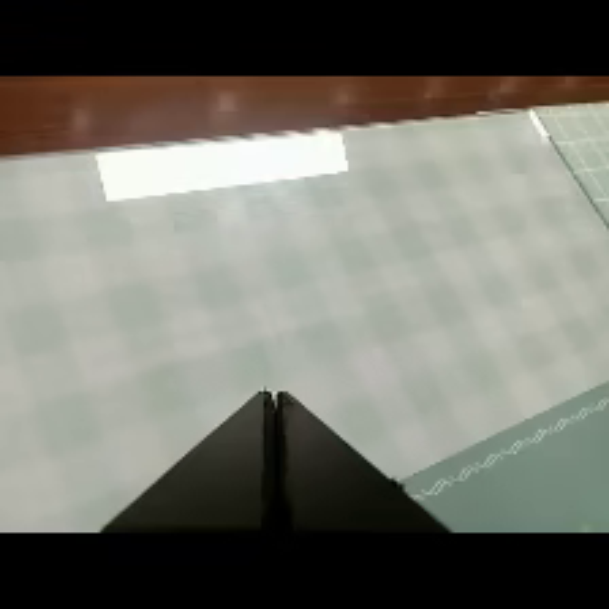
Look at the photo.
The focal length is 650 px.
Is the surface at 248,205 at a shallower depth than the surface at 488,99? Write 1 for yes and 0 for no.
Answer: 1
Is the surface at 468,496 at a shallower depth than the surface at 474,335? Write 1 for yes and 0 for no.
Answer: 1
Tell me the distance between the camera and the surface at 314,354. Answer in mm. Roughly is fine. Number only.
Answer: 577
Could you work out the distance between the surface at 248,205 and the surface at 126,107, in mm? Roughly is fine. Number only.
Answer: 150
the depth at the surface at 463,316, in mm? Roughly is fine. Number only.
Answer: 662
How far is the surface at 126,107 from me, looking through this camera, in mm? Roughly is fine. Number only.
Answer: 624
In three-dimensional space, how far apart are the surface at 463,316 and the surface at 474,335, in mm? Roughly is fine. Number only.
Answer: 22
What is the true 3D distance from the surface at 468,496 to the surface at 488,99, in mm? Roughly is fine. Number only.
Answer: 531
